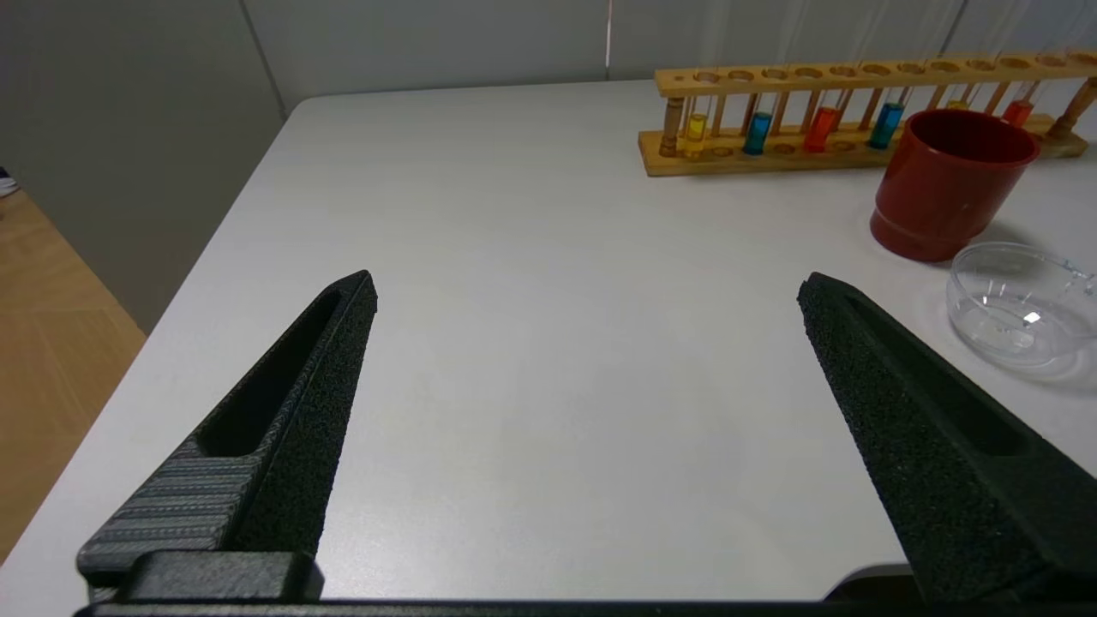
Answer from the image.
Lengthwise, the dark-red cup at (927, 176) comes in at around 4.5 in.
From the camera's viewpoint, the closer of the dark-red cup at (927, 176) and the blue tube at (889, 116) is the dark-red cup.
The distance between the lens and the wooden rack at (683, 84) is 17.9 in.
